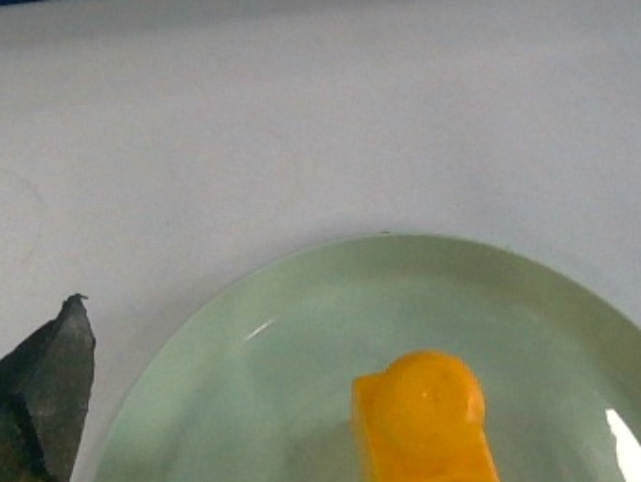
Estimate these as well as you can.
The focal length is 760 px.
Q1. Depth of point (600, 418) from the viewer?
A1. approximately 235 mm

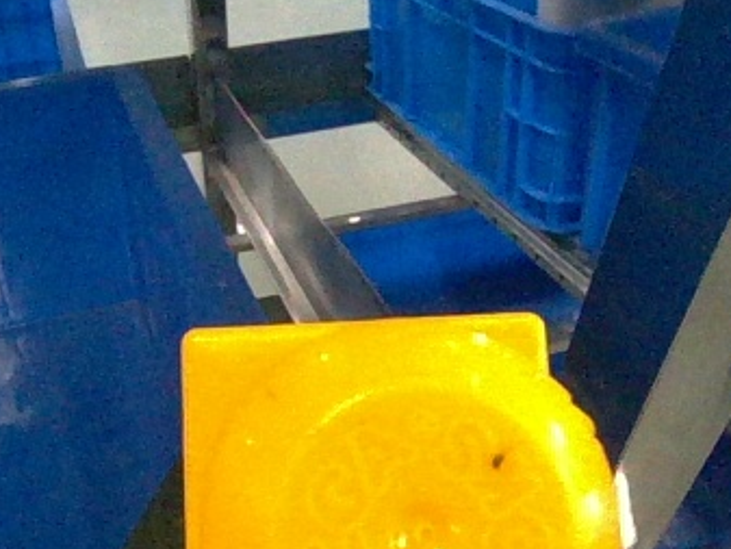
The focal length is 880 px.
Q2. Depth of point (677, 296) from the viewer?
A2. approximately 235 mm

